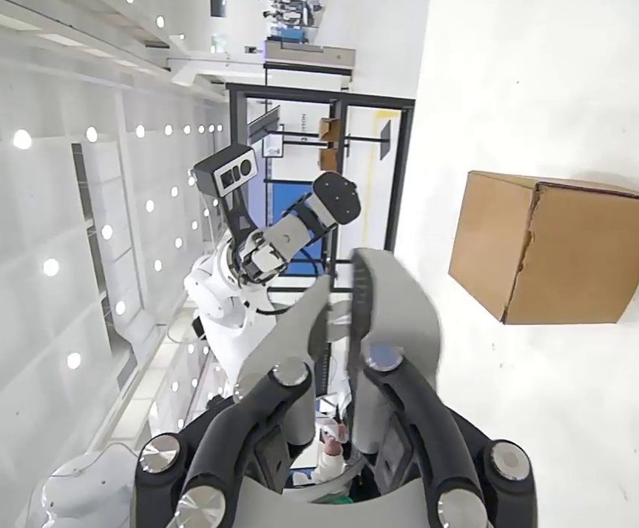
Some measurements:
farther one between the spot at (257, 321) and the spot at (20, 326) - The spot at (20, 326).
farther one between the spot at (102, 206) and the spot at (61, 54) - The spot at (102, 206).
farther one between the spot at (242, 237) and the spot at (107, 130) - The spot at (107, 130).
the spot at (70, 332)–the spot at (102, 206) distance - 1.51 m.
